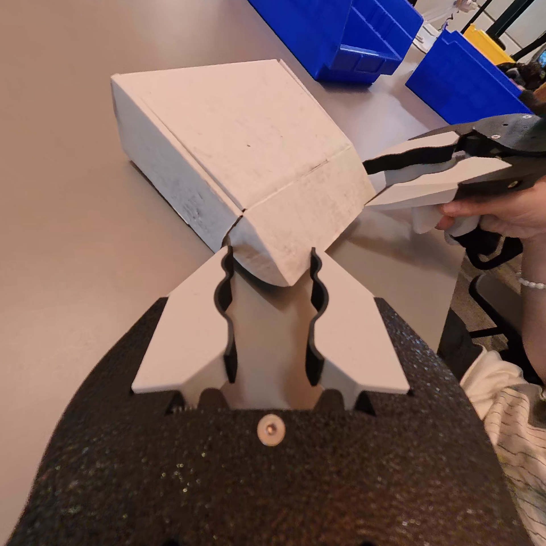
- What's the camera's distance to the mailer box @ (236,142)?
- 14.4 centimeters.
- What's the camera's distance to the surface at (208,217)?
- 14.7 centimeters.
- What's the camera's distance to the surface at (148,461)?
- 4.5 centimeters.
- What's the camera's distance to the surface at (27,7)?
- 19.8 centimeters.
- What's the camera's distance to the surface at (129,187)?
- 16.7 centimeters.
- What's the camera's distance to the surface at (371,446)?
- 4.7 centimeters.
